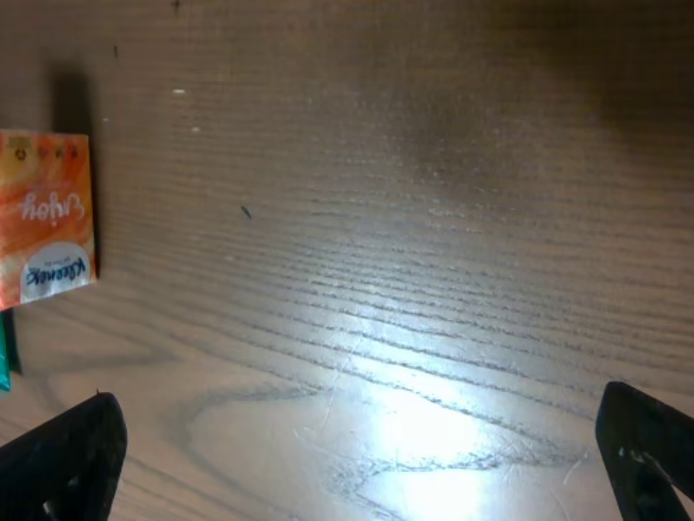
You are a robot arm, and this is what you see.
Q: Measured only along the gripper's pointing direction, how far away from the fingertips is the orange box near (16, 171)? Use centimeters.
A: Something like 11.7 cm.
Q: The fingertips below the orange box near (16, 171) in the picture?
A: Yes.
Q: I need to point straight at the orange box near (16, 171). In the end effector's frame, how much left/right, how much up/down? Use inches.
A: Move the gripper 5.5 in to the left and 0.9 in up.
